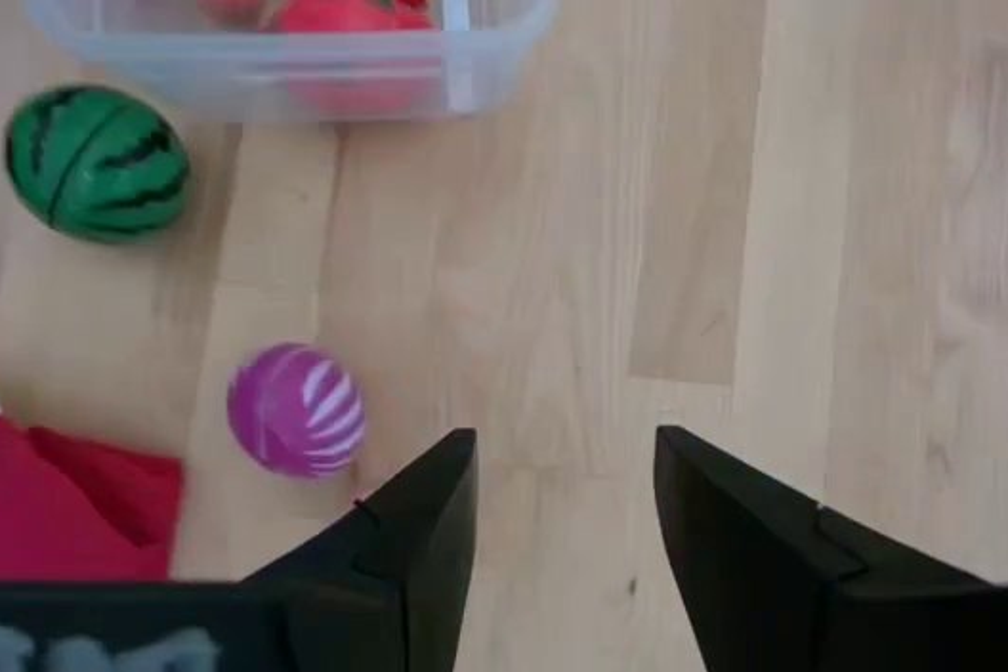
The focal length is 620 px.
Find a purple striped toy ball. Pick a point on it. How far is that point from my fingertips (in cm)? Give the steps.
Where the fingertips would meet: pixel (564, 451), depth ≈ 10.9 cm
Purple striped toy ball: pixel (296, 409), depth ≈ 22.3 cm
Ahead = object depth − fingertip depth = 22.3 − 10.9 = 11.4 cm
Right of the fingertips ≈ -8.5 cm
Down from the fingertips ≈ 0.4 cm
Distance = √(ahead² + right² + down²) = √(11.4² + (-8.5)² + 0.4²) = 14.2 cm
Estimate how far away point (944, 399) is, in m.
0.282
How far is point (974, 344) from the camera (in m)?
0.285
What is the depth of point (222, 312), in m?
0.271
